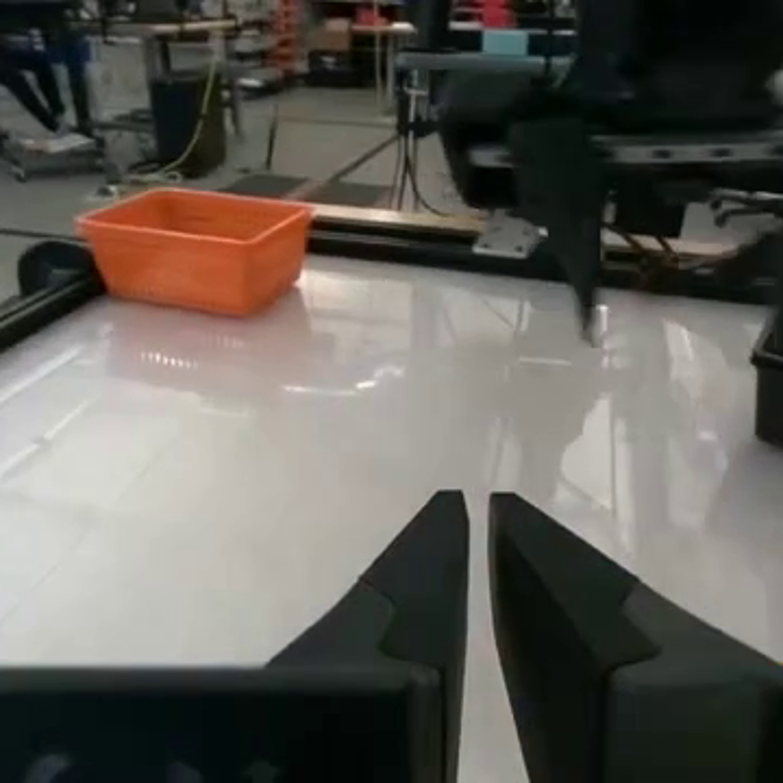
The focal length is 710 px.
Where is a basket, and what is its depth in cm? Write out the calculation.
Pixel: (199, 251)
Edges: (83, 237), (301, 263)
Apparent size = √((301 − 83)² + (263 − 237)²) = 220 px
True size ≈ 19.3 cm
Distance = focal length × true size / apparent size = 710 × 19.3 / 220 = 62.3 cm
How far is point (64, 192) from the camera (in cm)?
344.7
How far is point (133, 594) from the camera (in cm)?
32.6
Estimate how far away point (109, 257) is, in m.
0.628
